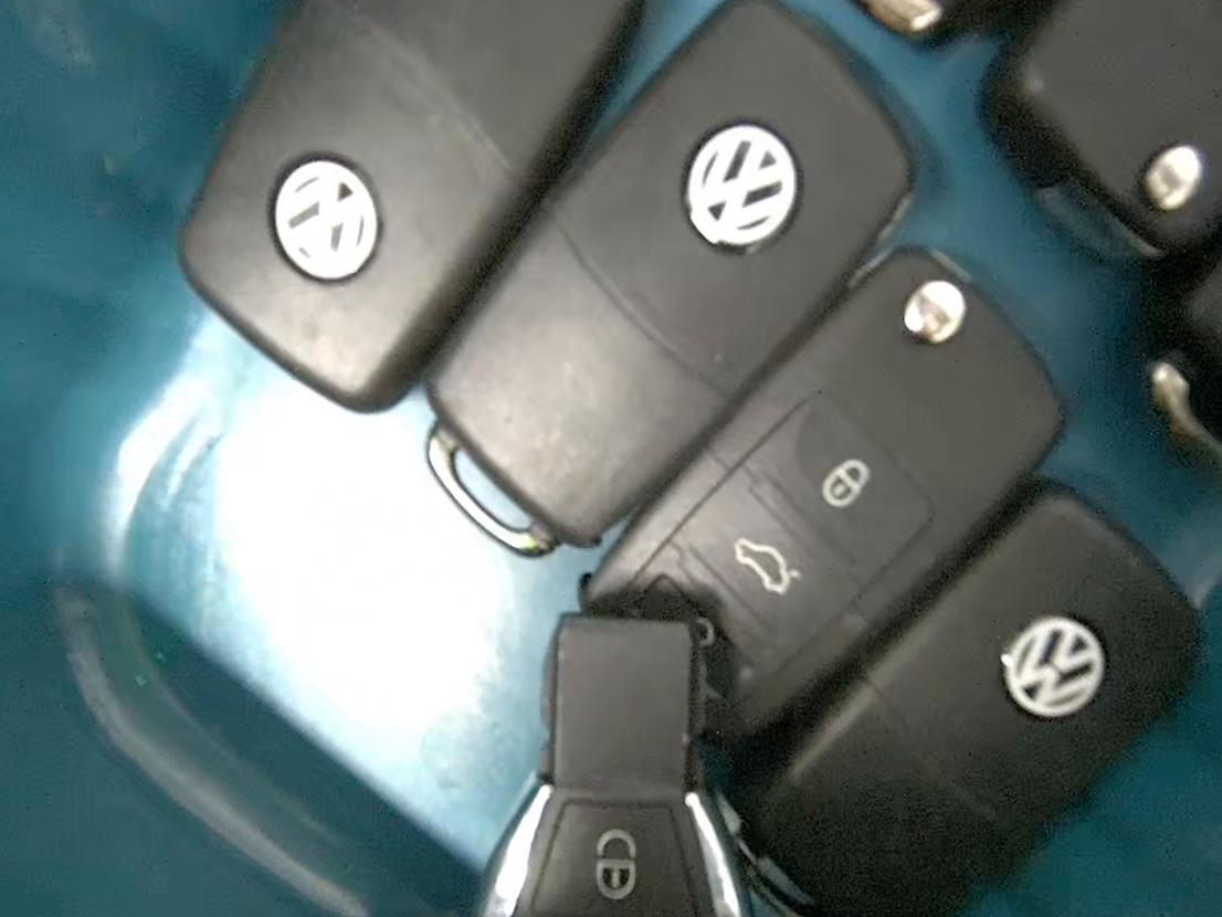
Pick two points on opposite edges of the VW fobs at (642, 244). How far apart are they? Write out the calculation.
Real span ≈ 3.1 cm
Edge pixels: (568, 183), (778, 358)
Span in the image = √((778 − 568)² + (358 − 183)²) = 273 px
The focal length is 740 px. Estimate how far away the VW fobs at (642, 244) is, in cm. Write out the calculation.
Depth = focal length × real span ÷ span in the image = 740 × 3.1 ÷ 273 = 8.4 cm
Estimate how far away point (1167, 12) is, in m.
0.078
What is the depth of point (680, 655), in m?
0.085
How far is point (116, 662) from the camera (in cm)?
11.3
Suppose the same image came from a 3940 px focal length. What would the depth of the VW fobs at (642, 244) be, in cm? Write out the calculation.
Depth = focal length × real span ÷ span in the image = 3940 × 3.1 ÷ 273 = 44.7 cm
